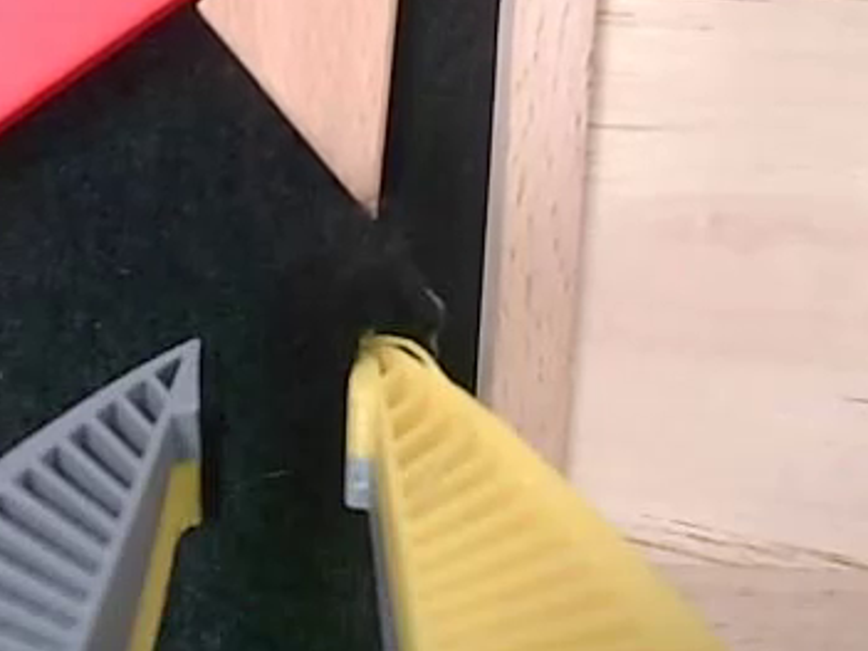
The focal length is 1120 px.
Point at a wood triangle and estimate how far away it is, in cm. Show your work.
Pixel: (325, 25)
Edge pixels: (199, 0), (396, 18)
Size in pixels = √((396 - 199)² + (18 - 0)²) = 198 px
Real size ≈ 2.4 cm
Depth = focal length × real size / size in pixels = 1120 × 2.4 / 198 = 13.6 cm
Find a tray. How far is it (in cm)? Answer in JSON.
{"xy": [547, 73], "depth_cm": 14.1}
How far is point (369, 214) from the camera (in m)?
0.141
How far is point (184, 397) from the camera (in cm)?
11.9
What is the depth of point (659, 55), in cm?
14.4
